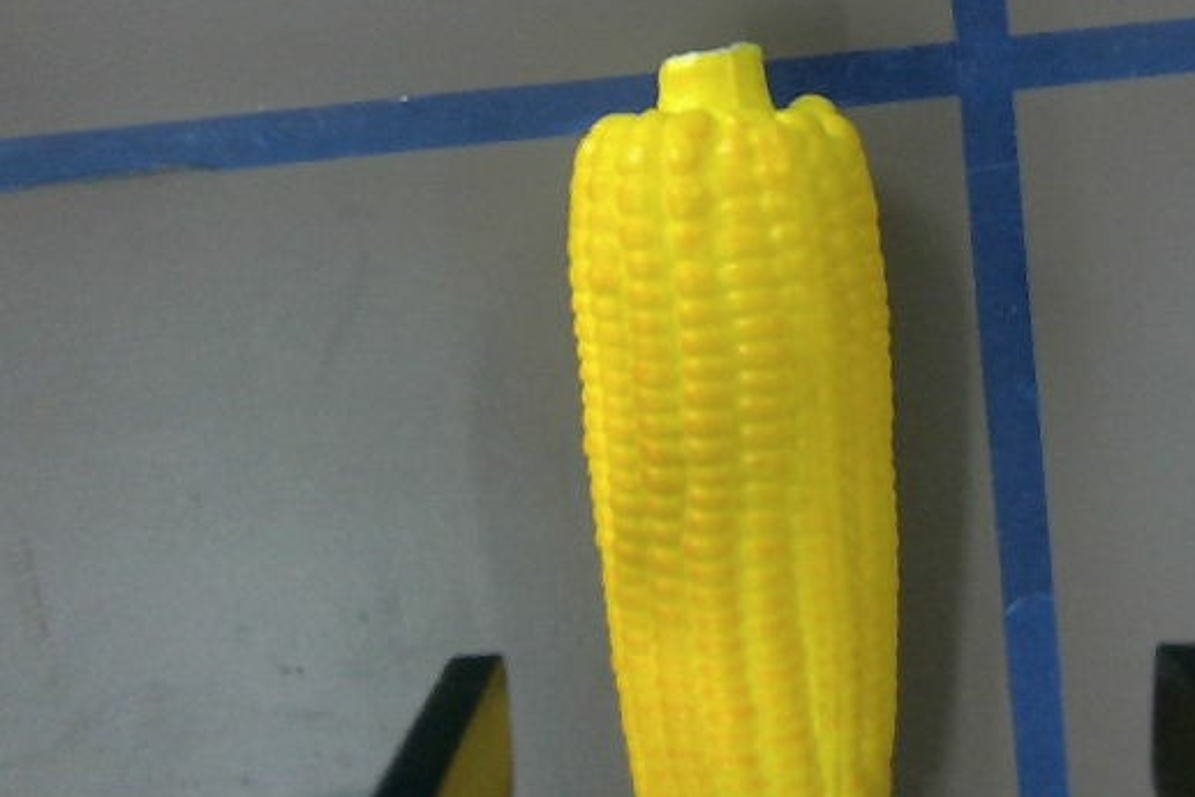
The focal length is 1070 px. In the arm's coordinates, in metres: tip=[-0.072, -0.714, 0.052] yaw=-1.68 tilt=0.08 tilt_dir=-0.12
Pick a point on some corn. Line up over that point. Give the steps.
Corn: at (726, 264)
Going straight down, the gripper lands at: (821, 662)
Error right in the image ≈ -0.013 m
Error up in the image ≈ 0.062 m
Image right, in the arm's axes = (cos(yaw), sin(yaw)) = (cos(-1.68), sin(-1.68)) = (-0.109, -0.994)
Image up, in the arm's axes = (-sin(yaw), cos(yaw)) = (0.994, -0.109)
Move = error right * image right + error up * image up = -0.013 * (-0.109, -0.994) + 0.062 * (0.994, -0.109) = (0.063, 0.006) m
Goal = tip + move = (-0.072, -0.714) + (0.063, 0.006) = (-0.009, -0.708) m
Distance to move = sqrt(0.063^2 + 0.006^2) = 0.063 m
Lined up before the move (within 0.02 m)? 0.063 >= 0.02, so no
